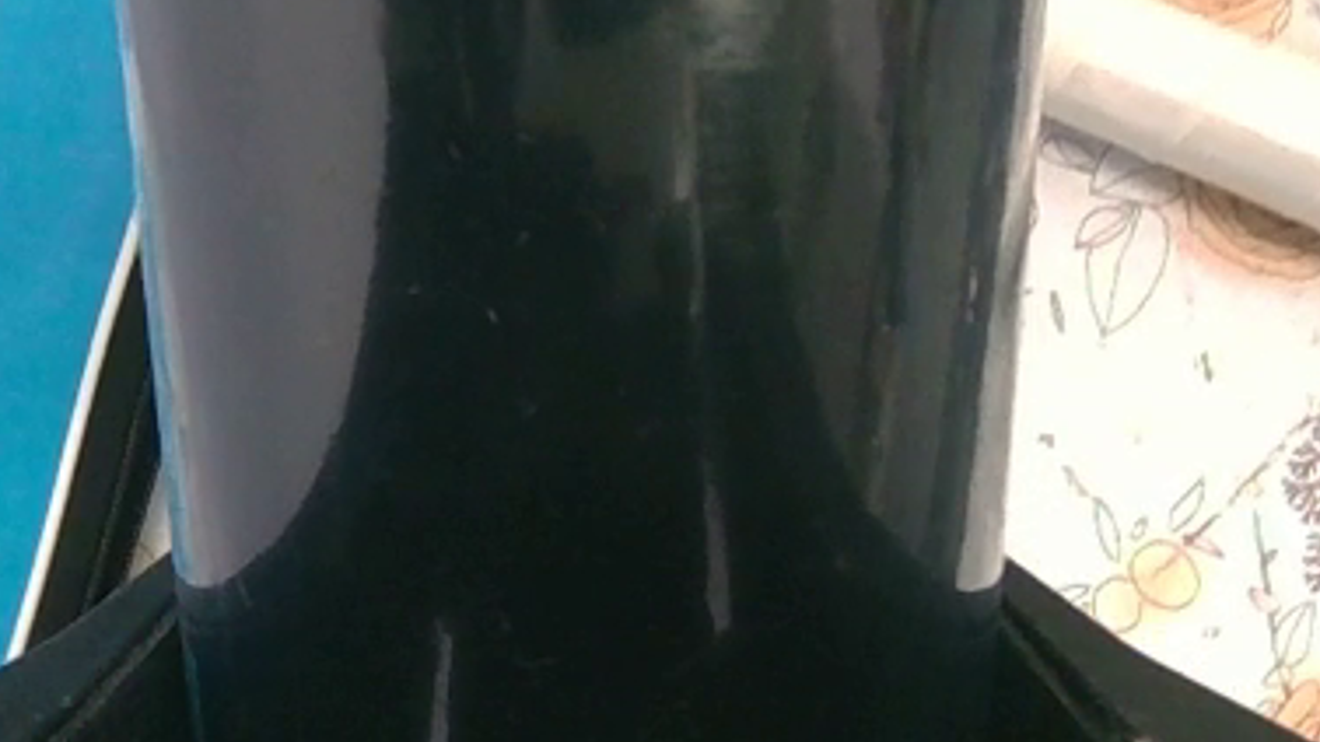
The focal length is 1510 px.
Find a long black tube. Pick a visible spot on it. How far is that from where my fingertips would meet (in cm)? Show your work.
Where the fingertips would meet: pixel (605, 556), depth ≈ 14.9 cm
Long black tube: pixel (593, 15), depth ≈ 7.9 cm
Forward = object depth - fingertip depth = 7.9 - 14.9 = -7.0 cm
Right of the fingertips ≈ 0.0 cm
Down from the fingertips ≈ -3.7 cm
Total distance = sqrt(forward^2 + right^2 + down^2) = sqrt((-7.0)^2 + 0.0^2 + (-3.7)^2) = 7.9 cm
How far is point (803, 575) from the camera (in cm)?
9.2
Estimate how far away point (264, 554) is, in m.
0.099
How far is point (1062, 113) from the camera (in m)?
0.281
